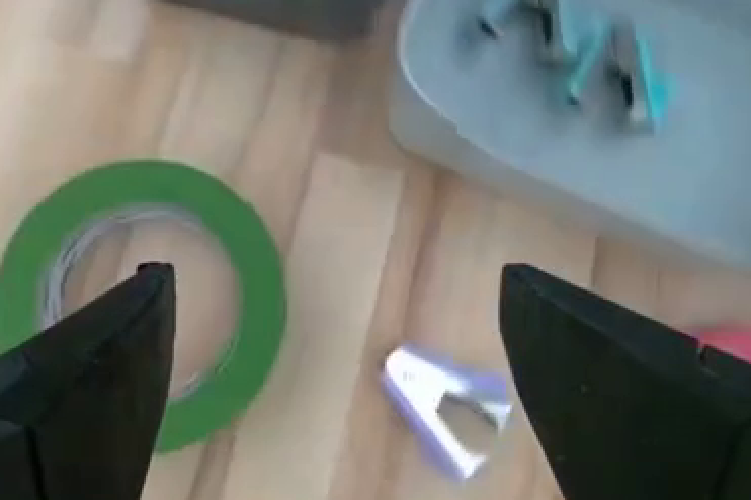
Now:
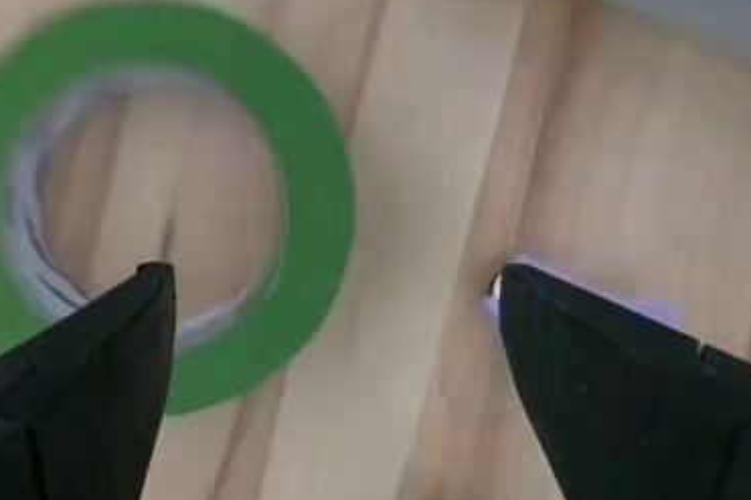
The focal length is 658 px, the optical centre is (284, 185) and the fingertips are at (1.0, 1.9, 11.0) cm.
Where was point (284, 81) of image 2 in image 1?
[241, 217]
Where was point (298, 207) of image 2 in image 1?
[249, 301]
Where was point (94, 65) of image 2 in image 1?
[111, 203]
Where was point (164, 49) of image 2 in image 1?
[163, 194]
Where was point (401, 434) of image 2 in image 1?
[321, 482]
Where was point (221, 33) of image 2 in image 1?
[200, 184]
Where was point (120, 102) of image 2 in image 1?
[126, 229]
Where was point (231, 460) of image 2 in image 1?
out of view
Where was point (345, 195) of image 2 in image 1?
[281, 297]
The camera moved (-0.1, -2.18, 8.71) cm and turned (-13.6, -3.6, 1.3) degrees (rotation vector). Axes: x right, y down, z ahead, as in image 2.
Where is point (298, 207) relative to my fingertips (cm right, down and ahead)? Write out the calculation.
Same point in image 1: (249, 301)
Lens distortion: small
With the camera's turn undone = (249, 301) rotated by (13.6, 3.6, -1.3) degrees = (292, 144)
Parallax in y = 144 − 207 = -63 px
Pixels from centre = 144 − 185 = -41 px
Depth = (focal length × move down − pixels from centre × move ahead) ÷ parallax = (658 × (-2.18) − (-41) × 8.71) ÷ (-63) = (-1434.44 − (-357.11)) ÷ (-63) = -1077.33 ÷ (-63) = 17.1 cm
Right of the camera = (x − centre x) × depth ÷ focal length = (298 − 284) × 17.1 ÷ 658 = 0.4 cm
Down from the camera = (y − centre y) × depth ÷ focal length = (207 − 185) × 17.1 ÷ 658 = 0.6 cm
From the fingertips = (right, down, depth) − fingertips = (0.4, 0.6, 17.1) − (1.0, 1.9, 11.0) = (-0.6, -1.3, 6.1) cm
Between the fingers? no
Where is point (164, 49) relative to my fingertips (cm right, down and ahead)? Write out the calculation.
Same point in image 1: (163, 194)
Lens distortion: small
With the camera's turn undone = (163, 194) rotated by (13.6, 3.6, -1.3) degrees = (201, 38)
Parallax in x = 201 − 164 = 37 px
Pixels from centre = 201 − 284 = -83 px
Depth = (focal length × move right − pixels from centre × move ahead) ÷ parallax = (658 × (-0.1) − (-83) × 8.71) ÷ 37 = (-65.8 − (-722.93)) ÷ 37 = 657.13 ÷ 37 = 17.8 cm
Right of the camera = (x − centre x) × depth ÷ focal length = (164 − 284) × 17.8 ÷ 658 = -3.2 cm
Down from the camera = (y − centre y) × depth ÷ focal length = (49 − 185) × 17.8 ÷ 658 = -3.7 cm
From the fingertips = (right, down, depth) − fingertips = (-3.2, -3.7, 17.8) − (1.0, 1.9, 11.0) = (-4.2, -5.6, 6.8) cm
Between the fingers? no
